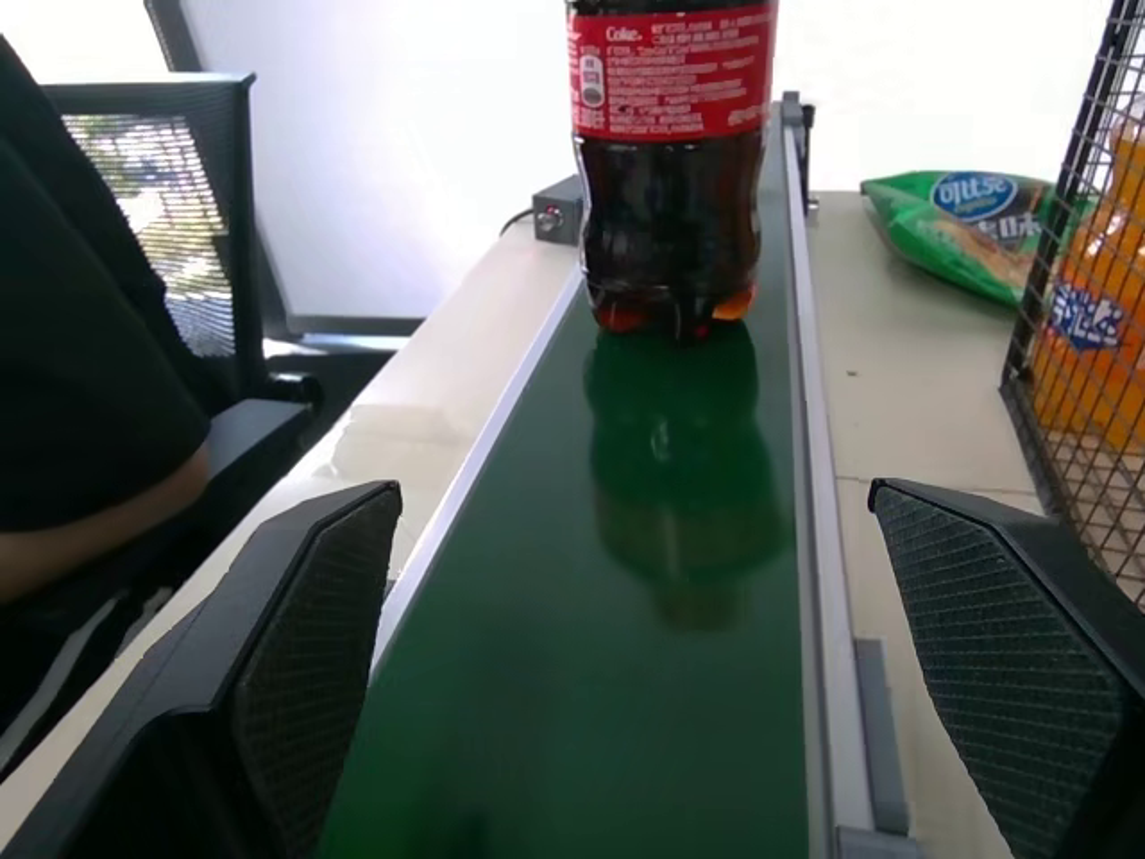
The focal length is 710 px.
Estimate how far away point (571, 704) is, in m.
0.13
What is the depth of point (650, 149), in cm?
18.9
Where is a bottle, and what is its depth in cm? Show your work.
Location: (673, 160)
Edge pixels: (578, 170), (761, 170)
Apparent size = 761 - 578 = 183 px
Real size ≈ 5.2 cm
Depth = focal length * real size / apparent size = 710 * 5.2 / 183 = 20.2 cm
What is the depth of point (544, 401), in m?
0.21
